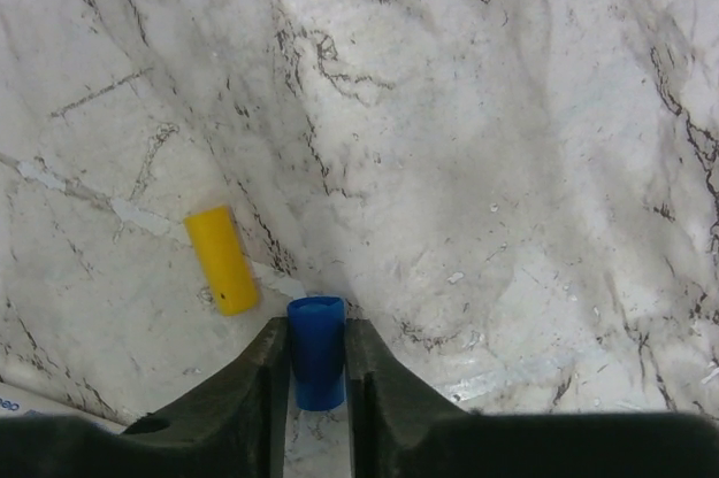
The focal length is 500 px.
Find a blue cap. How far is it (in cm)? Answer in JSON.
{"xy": [316, 314], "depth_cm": 13.5}
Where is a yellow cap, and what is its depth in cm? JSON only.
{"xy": [208, 225], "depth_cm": 13.9}
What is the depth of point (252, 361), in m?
0.10
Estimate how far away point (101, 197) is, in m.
0.14
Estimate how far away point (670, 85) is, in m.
0.14
